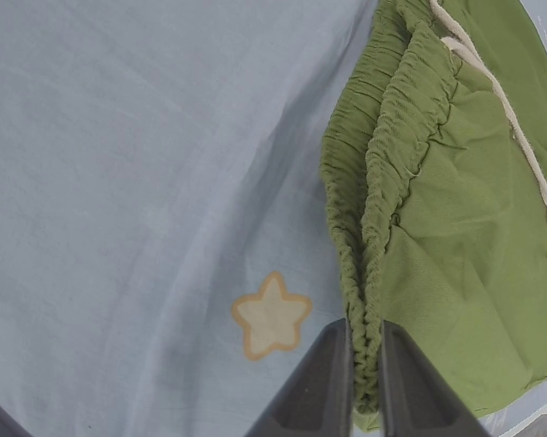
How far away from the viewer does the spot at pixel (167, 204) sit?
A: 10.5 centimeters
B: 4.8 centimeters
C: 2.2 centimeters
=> A
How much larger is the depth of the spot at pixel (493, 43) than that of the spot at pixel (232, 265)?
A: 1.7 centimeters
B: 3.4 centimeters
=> B
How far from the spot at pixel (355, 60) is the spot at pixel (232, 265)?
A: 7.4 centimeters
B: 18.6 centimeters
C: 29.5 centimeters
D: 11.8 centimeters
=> D
